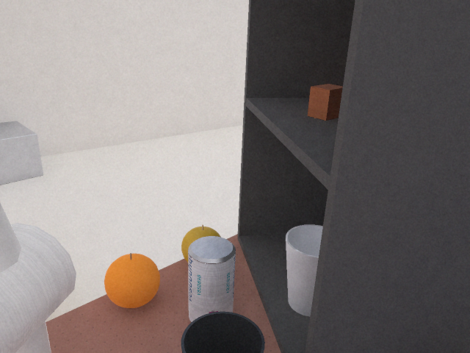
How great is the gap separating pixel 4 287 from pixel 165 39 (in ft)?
12.834

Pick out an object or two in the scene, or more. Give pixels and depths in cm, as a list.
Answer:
- block (324, 101): 55.0 cm

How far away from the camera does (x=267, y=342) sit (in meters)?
0.556

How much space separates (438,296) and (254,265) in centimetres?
32.7

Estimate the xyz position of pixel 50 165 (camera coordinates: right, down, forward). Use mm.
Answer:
(-1576, -91, 3391)

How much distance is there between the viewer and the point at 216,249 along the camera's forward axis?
1.791 feet

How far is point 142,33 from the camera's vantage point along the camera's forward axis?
12.326ft

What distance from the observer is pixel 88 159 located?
3.556 meters

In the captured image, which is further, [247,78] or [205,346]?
[247,78]

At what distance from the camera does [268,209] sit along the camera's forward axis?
30.67 inches

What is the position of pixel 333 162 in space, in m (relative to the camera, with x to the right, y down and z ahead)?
(0.088, -0.012, 0.358)

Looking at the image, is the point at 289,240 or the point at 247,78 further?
the point at 247,78

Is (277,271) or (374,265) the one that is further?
(277,271)

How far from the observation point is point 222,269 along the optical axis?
0.532m

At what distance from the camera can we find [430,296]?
1.417ft

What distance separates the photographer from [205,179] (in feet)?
10.695

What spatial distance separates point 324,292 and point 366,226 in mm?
81

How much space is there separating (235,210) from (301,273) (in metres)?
2.213
